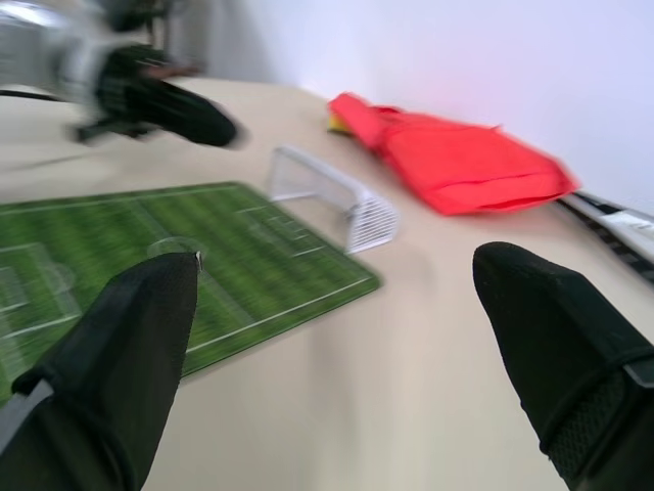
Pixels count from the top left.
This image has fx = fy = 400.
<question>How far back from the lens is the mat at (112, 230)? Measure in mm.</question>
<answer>Around 286 mm</answer>
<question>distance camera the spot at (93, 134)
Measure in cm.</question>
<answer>Around 29.5 cm</answer>
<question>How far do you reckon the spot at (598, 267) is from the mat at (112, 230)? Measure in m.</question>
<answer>Around 0.465 m</answer>
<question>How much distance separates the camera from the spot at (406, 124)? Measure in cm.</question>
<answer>Around 61.0 cm</answer>
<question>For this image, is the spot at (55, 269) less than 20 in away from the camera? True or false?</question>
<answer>True</answer>
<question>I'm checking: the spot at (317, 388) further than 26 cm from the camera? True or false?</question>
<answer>False</answer>
